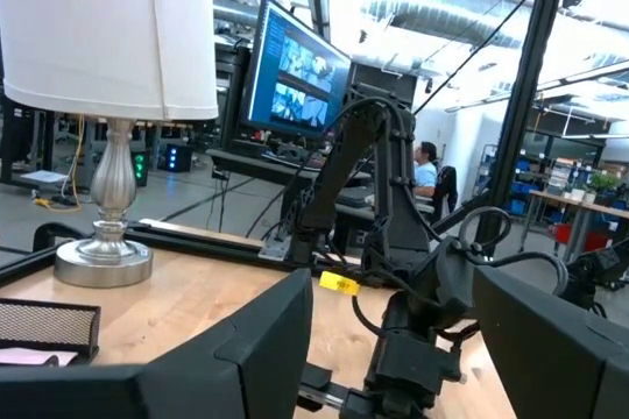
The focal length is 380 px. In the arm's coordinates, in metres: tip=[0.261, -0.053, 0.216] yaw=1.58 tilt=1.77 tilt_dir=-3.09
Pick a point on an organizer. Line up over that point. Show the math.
Organizer: pixel (33, 325)
Where the gripper would land: below the image
Error right in the image ≈ -0.294 m
Error up in the image ≈ 0.242 m
Image right, in the arm's axes = (cos(yaw), sin(yaw)) = (cos(1.58), sin(1.58)) = (-0.009, 1.000)
Image up, in the arm's axes = (-sin(yaw), cos(yaw)) = (-1.000, -0.009)
Move = error right × image right + error up × image up = -0.294 × (-0.009, 1.000) + 0.242 × (-1.000, -0.009) = (-0.239, -0.296) m
Target = tip + move = (0.261, -0.053) + (-0.239, -0.296) = (0.022, -0.349) m
Length of the move = √((-0.239)² + (-0.296)²) = 0.380 m
Lined up before moving (within 0.02 m)? 0.380 ≥ 0.02, so no
